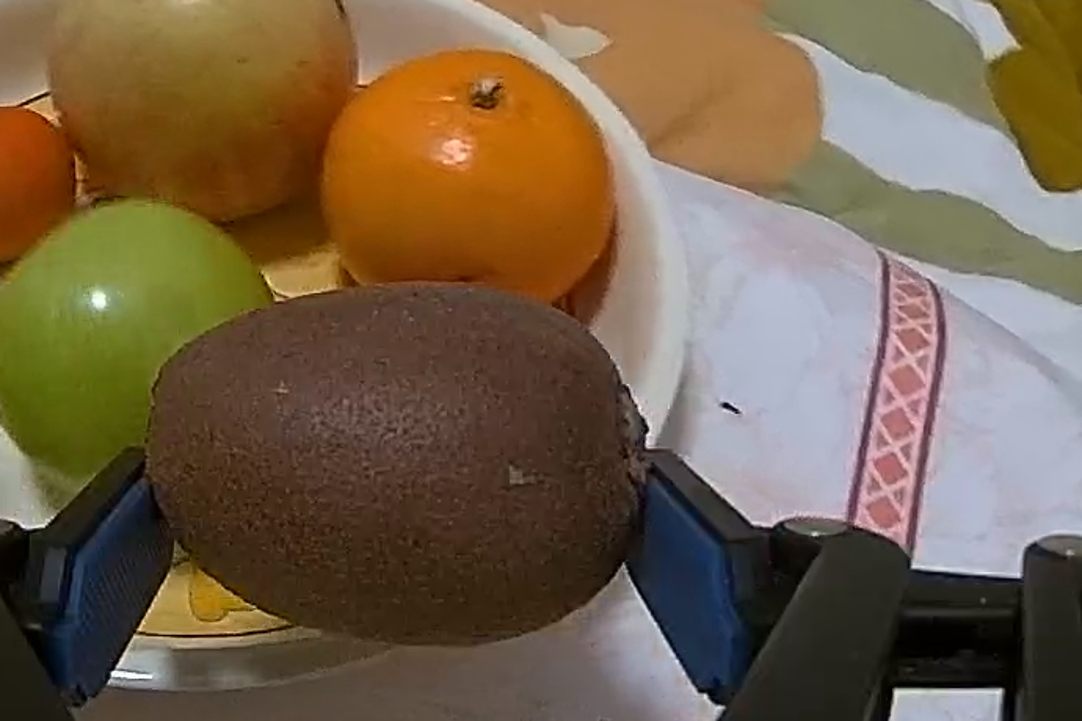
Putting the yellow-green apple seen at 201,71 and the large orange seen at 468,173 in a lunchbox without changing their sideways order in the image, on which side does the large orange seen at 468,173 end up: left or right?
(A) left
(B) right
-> B
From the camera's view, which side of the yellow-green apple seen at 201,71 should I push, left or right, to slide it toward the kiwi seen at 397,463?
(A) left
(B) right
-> A
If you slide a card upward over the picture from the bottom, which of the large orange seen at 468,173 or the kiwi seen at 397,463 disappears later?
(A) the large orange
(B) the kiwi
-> A
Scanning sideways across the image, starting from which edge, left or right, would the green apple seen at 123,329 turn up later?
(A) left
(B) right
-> B
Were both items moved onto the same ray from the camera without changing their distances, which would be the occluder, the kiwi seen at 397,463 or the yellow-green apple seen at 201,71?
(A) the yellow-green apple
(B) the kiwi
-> B
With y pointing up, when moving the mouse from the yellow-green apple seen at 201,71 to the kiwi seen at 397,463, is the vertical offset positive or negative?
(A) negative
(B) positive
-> A
